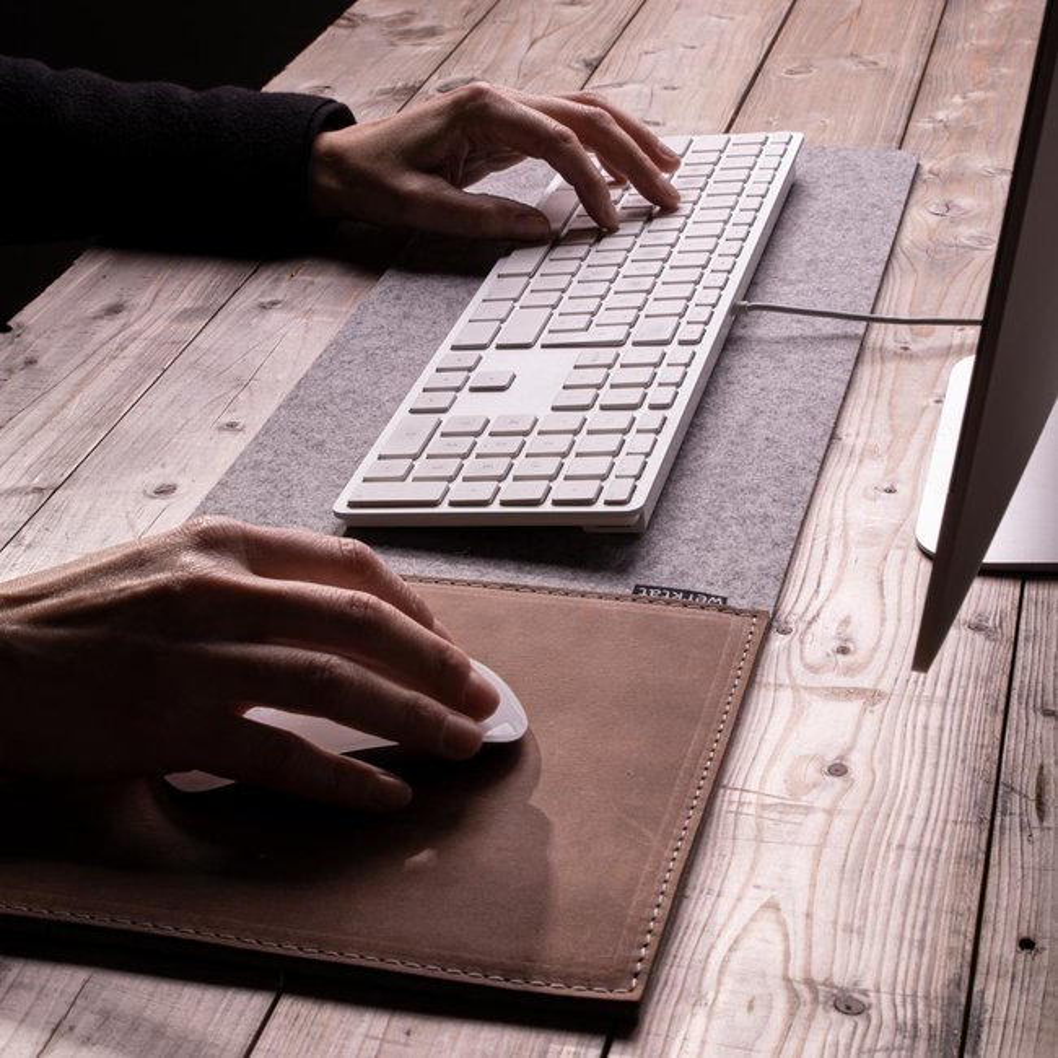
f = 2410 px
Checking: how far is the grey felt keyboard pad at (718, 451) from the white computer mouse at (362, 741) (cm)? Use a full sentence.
From the grey felt keyboard pad at (718, 451) to the white computer mouse at (362, 741) it is 22.2 centimeters.

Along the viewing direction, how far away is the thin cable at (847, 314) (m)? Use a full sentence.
The thin cable at (847, 314) is at a depth of 1.047 meters.

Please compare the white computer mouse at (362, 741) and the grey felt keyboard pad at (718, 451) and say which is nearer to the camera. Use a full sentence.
Between the white computer mouse at (362, 741) and the grey felt keyboard pad at (718, 451), the one that comes first in depth is the white computer mouse.

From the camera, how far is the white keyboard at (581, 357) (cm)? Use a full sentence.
Looking through the camera, the white keyboard at (581, 357) is about 100.9 centimeters away.

